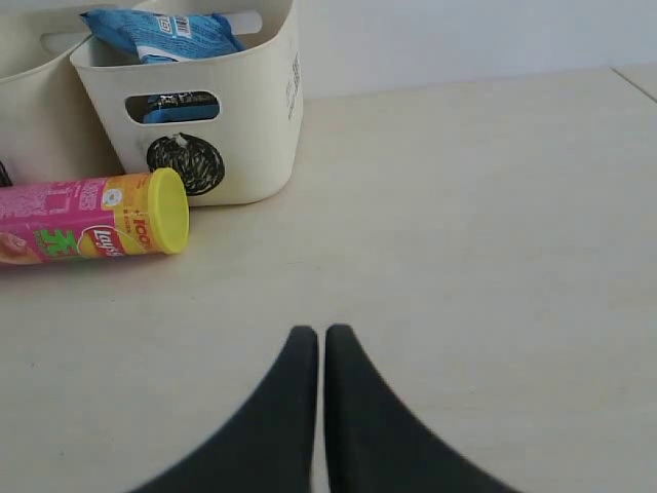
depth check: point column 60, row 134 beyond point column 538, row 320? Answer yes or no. yes
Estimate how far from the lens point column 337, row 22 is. 60.4 cm
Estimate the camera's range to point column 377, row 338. 33.2 cm
